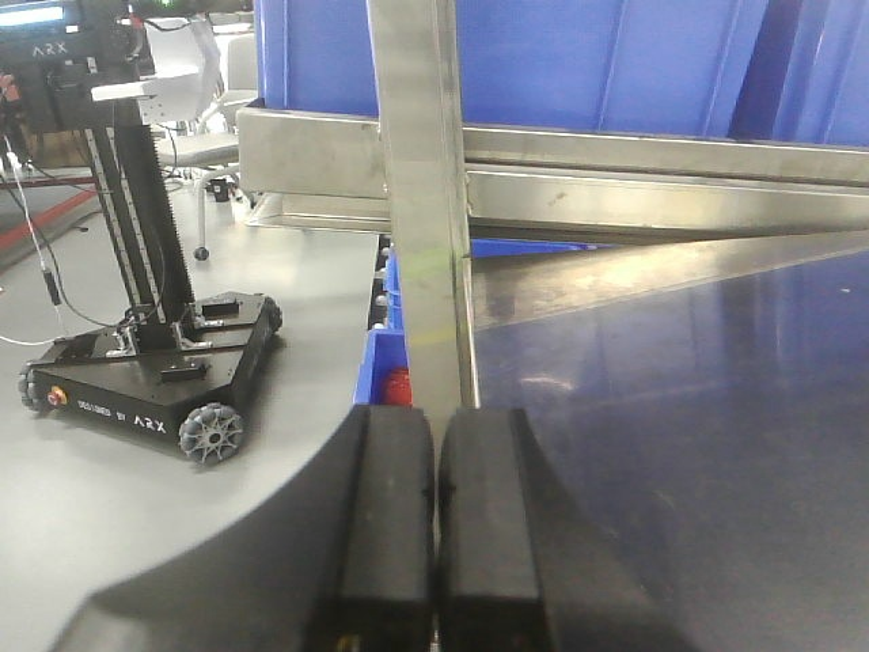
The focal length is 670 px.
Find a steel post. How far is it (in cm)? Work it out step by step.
Location: (424, 204)
Edge pixels: (392, 222), (468, 217)
Size in pixels = √((468 − 392)² + (222 − 217)²) = 76 px
Real size ≈ 6.3 cm
Depth = focal length × real size ÷ size in pixels = 670 × 6.3 ÷ 76 = 55.5 cm
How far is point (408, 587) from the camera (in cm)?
7.2
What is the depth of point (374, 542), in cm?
7.9
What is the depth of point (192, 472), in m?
1.54
